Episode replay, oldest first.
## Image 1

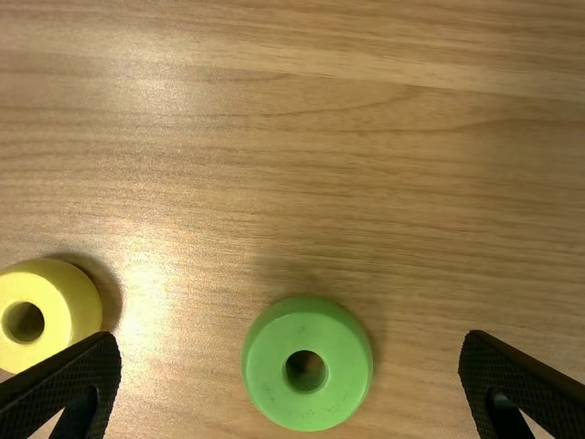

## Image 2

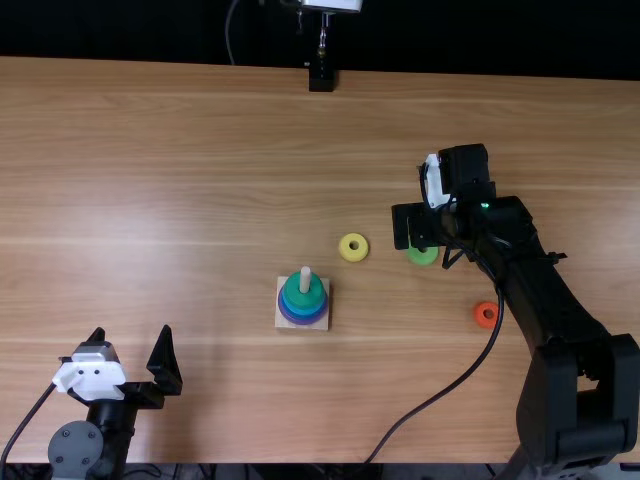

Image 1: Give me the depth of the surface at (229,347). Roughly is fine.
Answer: It's about 16 cm away.
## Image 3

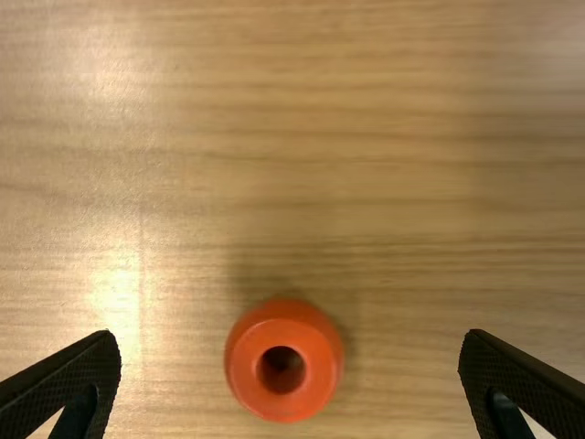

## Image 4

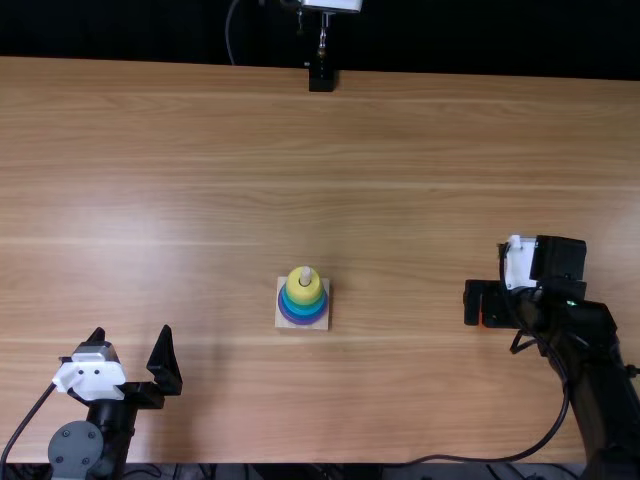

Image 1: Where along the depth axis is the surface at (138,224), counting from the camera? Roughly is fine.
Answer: Estimated at 16 cm.
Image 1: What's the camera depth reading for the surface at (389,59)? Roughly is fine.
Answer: The surface at (389,59) sits about 15 cm away.
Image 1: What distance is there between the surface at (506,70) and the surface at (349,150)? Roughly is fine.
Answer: Close to 7 cm.
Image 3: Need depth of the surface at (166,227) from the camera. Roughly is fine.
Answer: 14 cm, roughly.
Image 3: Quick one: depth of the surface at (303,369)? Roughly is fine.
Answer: Looks like 13 cm.
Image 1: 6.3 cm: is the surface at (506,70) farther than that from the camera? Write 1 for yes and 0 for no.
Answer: 1
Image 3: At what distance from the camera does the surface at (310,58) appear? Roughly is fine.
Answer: Somewhere near 14 cm.
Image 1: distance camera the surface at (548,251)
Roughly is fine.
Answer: The camera is 15 cm from the surface at (548,251).
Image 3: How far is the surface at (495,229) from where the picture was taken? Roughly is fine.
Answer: About 14 cm.
